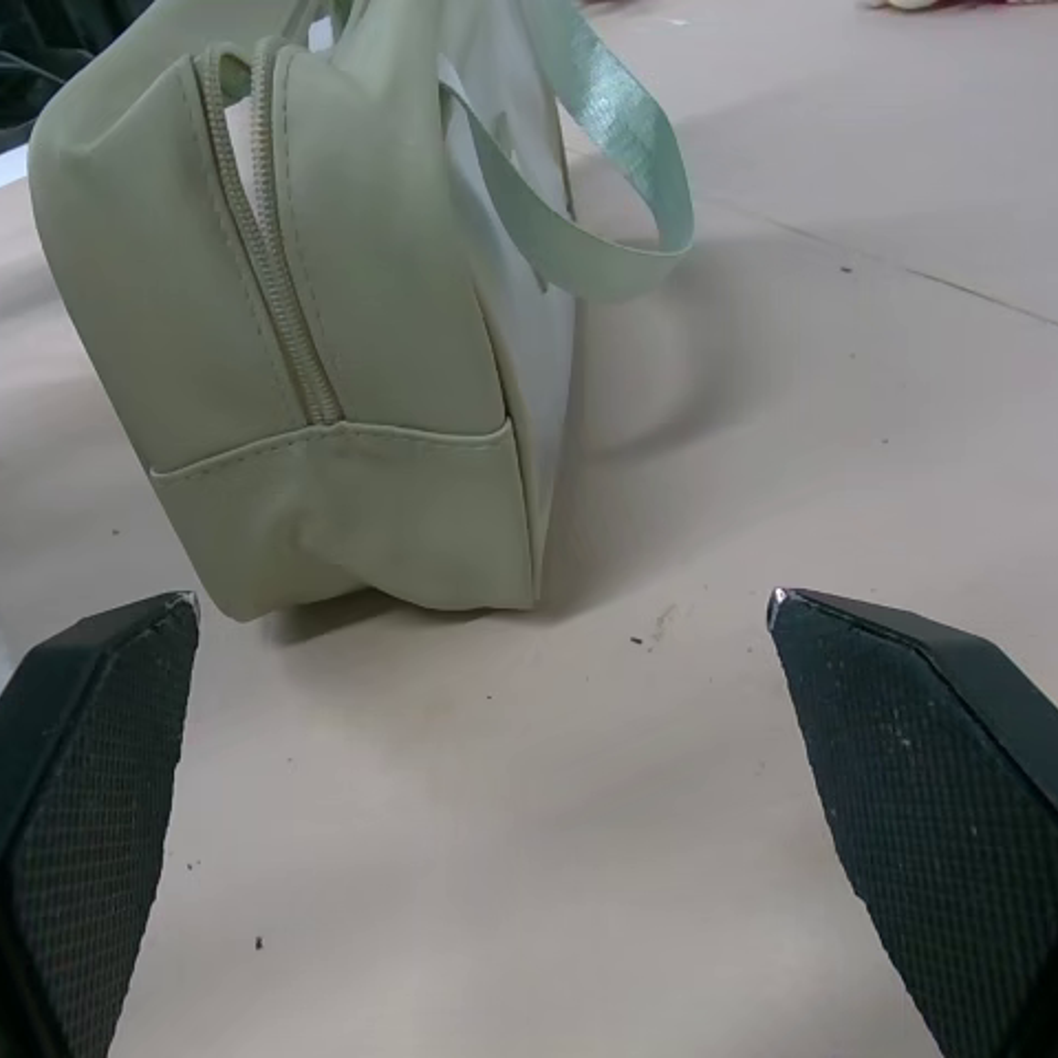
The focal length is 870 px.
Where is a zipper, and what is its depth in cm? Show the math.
Location: (228, 78)
Edge pixels: (239, 59), (293, 381)
Span in pixels = sqrt((293 - 239)^2 + (381 - 59)^2) = 326 px
Real span: about 6.5 cm
Distance = focal length * real span / span in pixels = 870 * 6.5 / 326 = 17.3 cm
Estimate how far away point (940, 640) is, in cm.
7.5
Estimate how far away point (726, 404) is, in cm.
27.5
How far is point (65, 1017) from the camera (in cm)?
6.3
